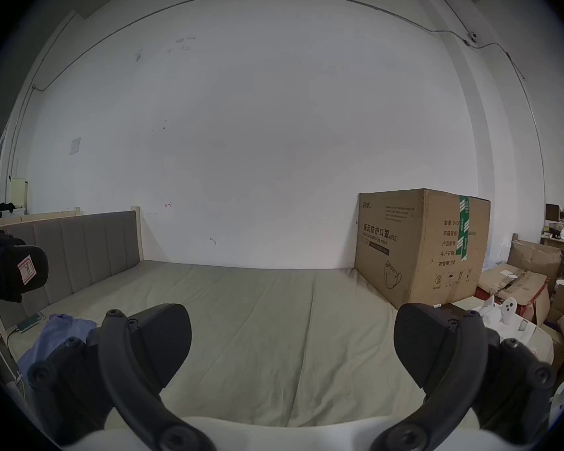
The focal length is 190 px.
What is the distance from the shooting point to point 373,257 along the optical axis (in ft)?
3.008

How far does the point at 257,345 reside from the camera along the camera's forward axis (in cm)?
47.3

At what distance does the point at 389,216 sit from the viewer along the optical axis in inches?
30.41

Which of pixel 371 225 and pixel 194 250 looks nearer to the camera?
pixel 371 225

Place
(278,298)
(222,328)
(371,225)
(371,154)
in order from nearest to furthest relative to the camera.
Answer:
(222,328) → (278,298) → (371,225) → (371,154)

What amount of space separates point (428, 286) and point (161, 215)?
153.0 cm

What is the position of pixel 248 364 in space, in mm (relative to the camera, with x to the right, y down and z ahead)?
(-88, 357, 392)

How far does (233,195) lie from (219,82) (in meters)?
0.823

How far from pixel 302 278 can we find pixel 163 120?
1.406 meters

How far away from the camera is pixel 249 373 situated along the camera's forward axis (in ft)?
1.189

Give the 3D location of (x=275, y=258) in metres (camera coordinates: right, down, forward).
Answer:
(-0.042, 0.208, 1.157)

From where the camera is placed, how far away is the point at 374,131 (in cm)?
104.8

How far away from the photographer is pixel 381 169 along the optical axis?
108.5 cm

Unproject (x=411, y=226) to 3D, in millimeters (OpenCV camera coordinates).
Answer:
(494, 6, 605)

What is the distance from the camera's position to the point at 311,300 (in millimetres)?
748

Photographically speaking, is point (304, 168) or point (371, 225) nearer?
point (371, 225)

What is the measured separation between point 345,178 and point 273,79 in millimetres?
832

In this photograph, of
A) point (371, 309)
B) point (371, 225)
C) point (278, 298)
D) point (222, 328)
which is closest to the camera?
point (222, 328)

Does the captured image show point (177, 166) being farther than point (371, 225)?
Yes

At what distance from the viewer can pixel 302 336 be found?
20.33 inches

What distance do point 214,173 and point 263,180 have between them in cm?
31.1

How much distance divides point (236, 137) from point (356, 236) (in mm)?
988

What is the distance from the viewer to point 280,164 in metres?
1.089
